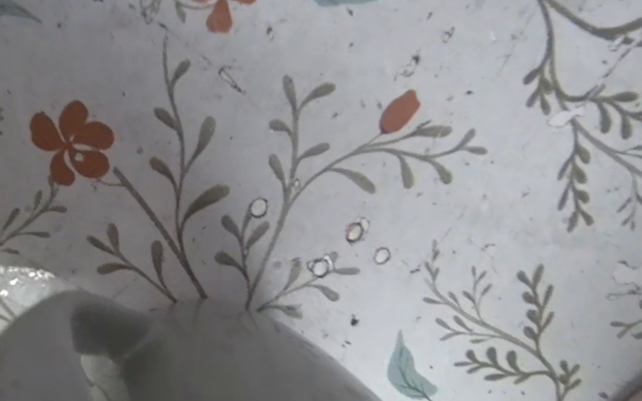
What distance separates point (131, 205) from the camera? Give it in centimetres. Leave out the unit. 13
What is the Euclidean distance between point (575, 205) and point (589, 32)? Give it in centimetres. Leave out the unit. 5
Say how far point (277, 220) is from point (476, 59). Give it in centimetres. Leave out the unit. 6
How far from the camera would you say point (575, 205) is? Give it in centimetres. Leave out the unit. 19
Distance, point (131, 205) to point (292, 199)? Give it in centimetres. Leave out the unit. 4
